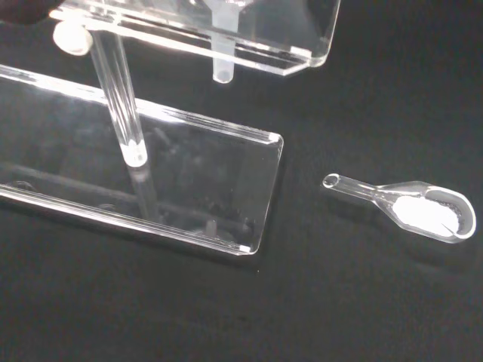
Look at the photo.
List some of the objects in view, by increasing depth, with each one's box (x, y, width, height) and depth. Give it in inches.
1. translucent plastic funnel: [205, 0, 48, 84], 6.1 in
2. white powder: [120, 140, 28, 27], 12.2 in
3. white powder: [392, 196, 67, 41], 12.8 in
4. glass weighing funnel: [322, 173, 154, 71], 12.8 in
5. clear acrylic rack: [0, 0, 340, 255], 13.0 in

